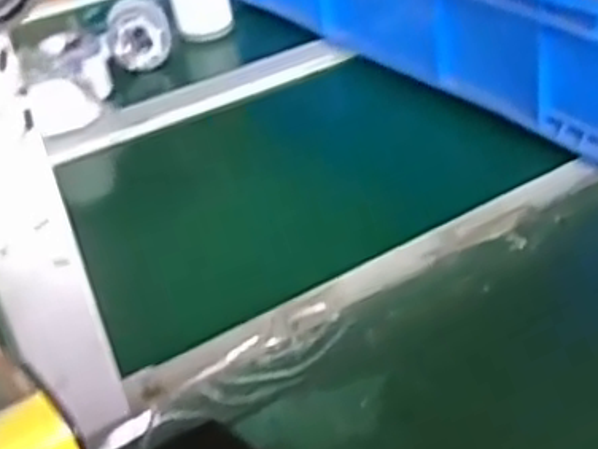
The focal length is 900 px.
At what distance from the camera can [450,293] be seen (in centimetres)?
54.1

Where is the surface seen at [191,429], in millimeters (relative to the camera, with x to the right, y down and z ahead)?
(-55, 107, 471)

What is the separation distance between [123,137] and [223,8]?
219 millimetres

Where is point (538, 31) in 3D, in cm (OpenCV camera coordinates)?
(17.4, -13.9, 64.5)

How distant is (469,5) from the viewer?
27.64 inches

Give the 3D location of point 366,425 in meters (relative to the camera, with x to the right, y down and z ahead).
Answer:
(0.036, 0.107, 0.469)

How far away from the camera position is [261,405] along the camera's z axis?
487 millimetres

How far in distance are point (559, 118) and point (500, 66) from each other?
0.07 m

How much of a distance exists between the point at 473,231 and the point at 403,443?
0.580ft

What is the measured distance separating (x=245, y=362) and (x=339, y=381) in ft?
0.18

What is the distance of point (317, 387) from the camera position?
494 mm

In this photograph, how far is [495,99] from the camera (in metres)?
0.72

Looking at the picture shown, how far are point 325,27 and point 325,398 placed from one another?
506 mm

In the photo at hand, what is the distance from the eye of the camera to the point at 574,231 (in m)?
0.58

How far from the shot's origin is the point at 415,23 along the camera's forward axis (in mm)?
773

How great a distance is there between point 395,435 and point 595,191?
24.7 centimetres

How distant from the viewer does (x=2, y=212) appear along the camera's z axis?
1.322 feet

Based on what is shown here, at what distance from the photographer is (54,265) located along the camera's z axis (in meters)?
0.42
